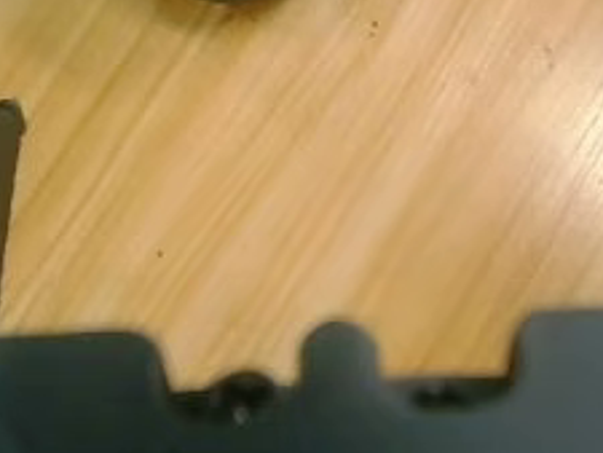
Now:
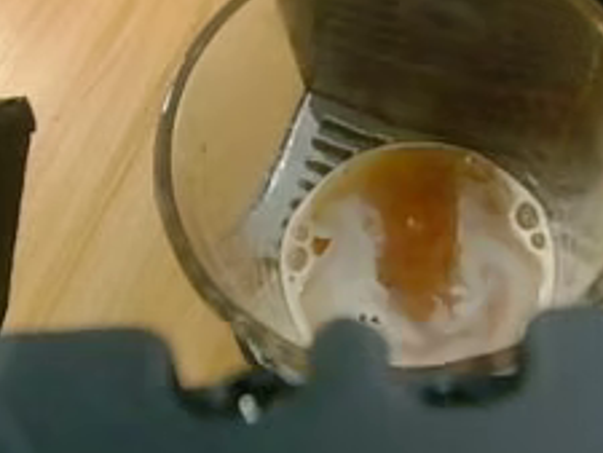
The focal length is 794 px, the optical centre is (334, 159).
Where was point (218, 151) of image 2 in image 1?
out of view
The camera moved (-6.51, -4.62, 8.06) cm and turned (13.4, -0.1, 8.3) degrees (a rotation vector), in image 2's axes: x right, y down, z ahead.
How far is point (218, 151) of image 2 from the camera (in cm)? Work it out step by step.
Match in image 1: out of view, so can't triangulate
Depth ≈ 12.6 cm
